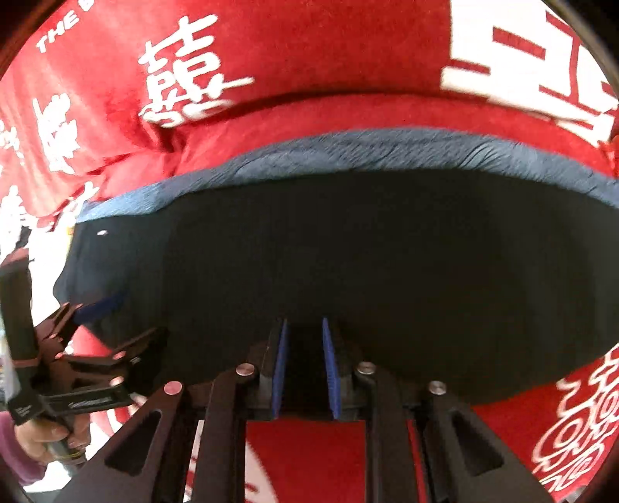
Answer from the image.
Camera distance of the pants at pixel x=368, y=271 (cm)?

It's about 15.2 cm away.

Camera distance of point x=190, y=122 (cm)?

It's about 22.9 cm away.

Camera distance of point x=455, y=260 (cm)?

It's about 13.7 cm away.

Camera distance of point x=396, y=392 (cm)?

It's about 6.6 cm away.

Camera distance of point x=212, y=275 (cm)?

It's about 18.5 cm away.

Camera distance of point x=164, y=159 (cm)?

It's about 26.3 cm away.

